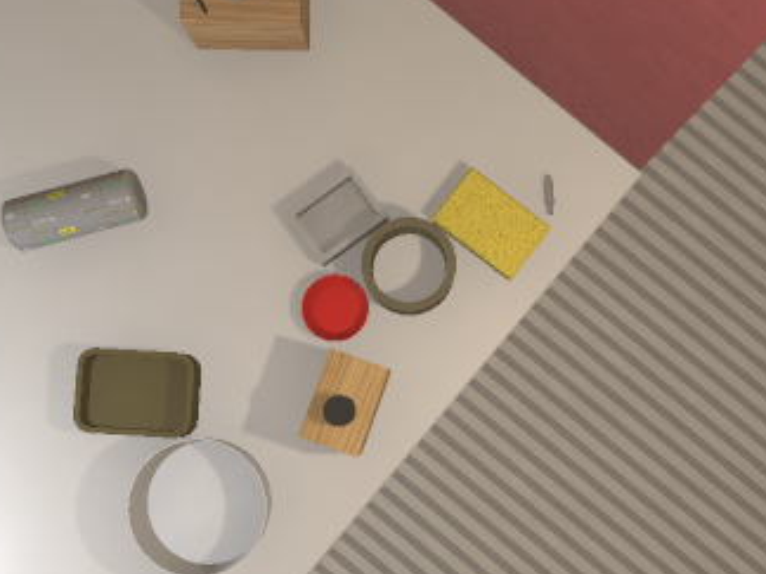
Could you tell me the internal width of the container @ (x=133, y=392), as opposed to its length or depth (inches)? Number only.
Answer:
3
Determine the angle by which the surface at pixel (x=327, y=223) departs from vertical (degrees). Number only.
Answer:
90
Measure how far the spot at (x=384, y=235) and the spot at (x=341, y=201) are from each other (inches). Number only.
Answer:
3
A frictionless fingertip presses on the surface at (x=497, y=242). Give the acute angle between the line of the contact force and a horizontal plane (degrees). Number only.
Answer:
90
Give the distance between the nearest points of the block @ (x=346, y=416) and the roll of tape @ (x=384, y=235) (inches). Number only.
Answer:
2
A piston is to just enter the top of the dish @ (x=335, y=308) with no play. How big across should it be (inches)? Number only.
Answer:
3
